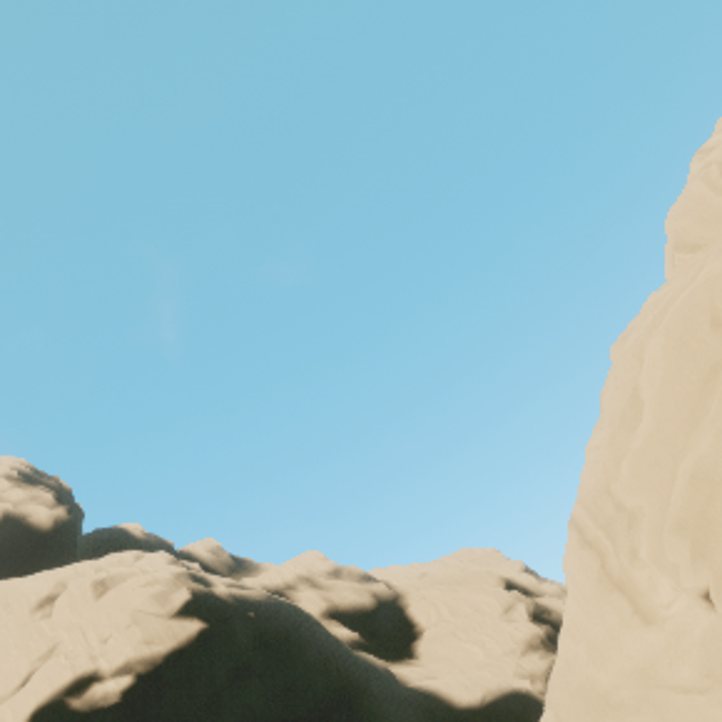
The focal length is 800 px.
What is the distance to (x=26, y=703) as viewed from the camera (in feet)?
137

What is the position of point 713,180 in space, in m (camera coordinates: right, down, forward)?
(14.76, -7.09, 39.55)

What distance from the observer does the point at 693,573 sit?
2404 cm

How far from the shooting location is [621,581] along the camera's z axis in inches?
1082

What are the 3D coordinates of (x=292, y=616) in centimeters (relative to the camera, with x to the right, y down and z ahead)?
(-542, 2016, 5973)

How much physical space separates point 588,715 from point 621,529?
21.1ft

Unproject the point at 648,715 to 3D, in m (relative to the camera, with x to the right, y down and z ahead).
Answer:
(8.86, 11.17, 24.59)

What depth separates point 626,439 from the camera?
28663 millimetres

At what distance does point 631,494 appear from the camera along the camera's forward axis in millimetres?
27629

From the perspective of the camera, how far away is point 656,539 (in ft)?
85.9

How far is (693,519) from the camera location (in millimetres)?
24130

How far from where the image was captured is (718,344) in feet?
86.9

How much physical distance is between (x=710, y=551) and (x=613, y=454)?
584cm

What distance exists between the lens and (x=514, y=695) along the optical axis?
7268 cm
